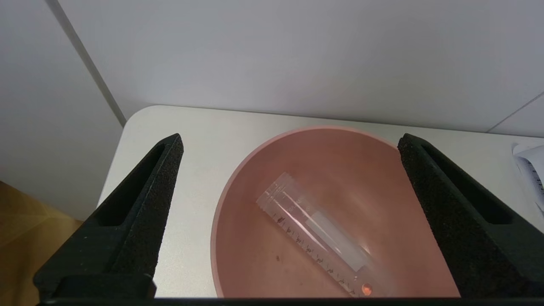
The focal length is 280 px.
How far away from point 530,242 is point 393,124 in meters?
0.246

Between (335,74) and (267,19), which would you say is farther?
(335,74)

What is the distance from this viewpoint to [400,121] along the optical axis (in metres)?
0.292

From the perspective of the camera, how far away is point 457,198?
80 millimetres

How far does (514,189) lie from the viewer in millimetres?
269

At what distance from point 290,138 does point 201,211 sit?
10.1 cm

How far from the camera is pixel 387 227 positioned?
0.207m

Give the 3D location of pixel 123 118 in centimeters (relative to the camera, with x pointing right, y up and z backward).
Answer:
(-15.7, 3.5, -29.4)

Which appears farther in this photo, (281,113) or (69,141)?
(69,141)

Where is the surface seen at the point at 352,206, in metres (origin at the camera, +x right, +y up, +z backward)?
(0.067, -0.045, -0.221)

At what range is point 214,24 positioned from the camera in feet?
0.625

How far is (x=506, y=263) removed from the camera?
6.3 cm

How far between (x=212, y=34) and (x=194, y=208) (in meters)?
0.137

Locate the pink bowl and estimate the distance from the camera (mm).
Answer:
(254, 264), 194 mm

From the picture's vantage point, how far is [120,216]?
0.080 metres

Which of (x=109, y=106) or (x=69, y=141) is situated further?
(x=69, y=141)

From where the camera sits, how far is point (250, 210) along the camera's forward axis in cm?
19.2

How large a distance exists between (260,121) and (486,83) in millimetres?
207
